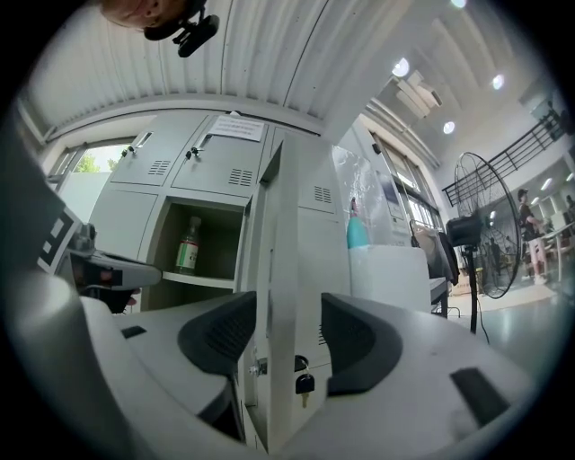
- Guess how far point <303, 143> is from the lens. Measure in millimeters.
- 556 millimeters
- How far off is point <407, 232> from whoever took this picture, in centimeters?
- 130.8 centimeters
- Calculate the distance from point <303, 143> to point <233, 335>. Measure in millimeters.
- 671 millimeters
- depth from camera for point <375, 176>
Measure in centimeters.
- 81.2 centimeters
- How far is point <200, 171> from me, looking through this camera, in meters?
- 0.368 meters
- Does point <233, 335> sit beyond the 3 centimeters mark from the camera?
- Yes
